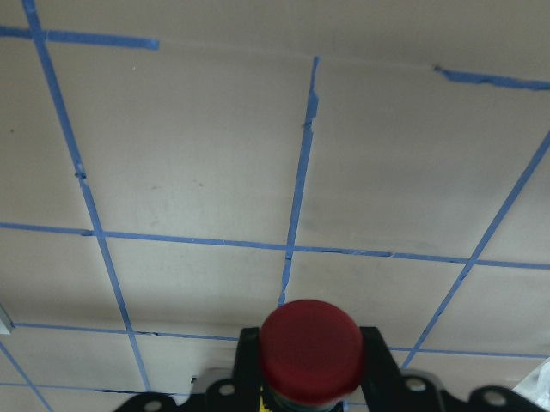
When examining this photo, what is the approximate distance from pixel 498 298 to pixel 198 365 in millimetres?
514

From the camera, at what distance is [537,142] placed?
1.289ft

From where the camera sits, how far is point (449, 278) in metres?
0.539

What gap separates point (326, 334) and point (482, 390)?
48 millimetres

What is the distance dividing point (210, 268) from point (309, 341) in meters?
0.418

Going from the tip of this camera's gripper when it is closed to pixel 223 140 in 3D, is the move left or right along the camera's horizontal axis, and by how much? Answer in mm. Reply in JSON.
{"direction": "left", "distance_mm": 67}

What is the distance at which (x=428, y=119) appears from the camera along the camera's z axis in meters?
0.379

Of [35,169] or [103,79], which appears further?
[35,169]

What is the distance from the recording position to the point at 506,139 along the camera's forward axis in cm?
39.1

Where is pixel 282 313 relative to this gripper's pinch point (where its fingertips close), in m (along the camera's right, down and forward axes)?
(-0.011, -0.020, -0.018)

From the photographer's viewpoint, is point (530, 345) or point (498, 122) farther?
point (530, 345)

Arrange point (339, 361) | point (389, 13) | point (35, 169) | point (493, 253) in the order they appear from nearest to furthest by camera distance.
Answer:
point (339, 361)
point (389, 13)
point (35, 169)
point (493, 253)

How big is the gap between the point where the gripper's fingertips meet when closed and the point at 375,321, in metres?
0.490

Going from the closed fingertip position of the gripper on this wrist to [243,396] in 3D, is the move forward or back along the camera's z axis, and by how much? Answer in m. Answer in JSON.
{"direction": "back", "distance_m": 0.052}

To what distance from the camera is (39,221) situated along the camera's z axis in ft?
1.584

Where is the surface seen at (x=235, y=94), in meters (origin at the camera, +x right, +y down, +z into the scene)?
(-0.039, -0.102, 0.366)

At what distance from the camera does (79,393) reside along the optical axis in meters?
0.824

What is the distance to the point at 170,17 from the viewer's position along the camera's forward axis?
321 mm

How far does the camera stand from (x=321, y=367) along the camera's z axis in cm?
12.6

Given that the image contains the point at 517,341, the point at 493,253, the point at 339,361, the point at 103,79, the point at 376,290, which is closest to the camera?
the point at 339,361

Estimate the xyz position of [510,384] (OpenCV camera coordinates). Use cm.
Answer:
(44.1, 34.0, 75.1)

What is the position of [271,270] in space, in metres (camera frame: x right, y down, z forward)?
(-0.010, 0.089, 0.537)

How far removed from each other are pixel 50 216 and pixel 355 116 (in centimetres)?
37.4

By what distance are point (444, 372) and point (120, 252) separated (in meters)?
0.601

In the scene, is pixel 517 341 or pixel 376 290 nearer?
pixel 376 290

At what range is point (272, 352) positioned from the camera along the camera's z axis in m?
0.131

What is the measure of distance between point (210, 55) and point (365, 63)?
0.133 m
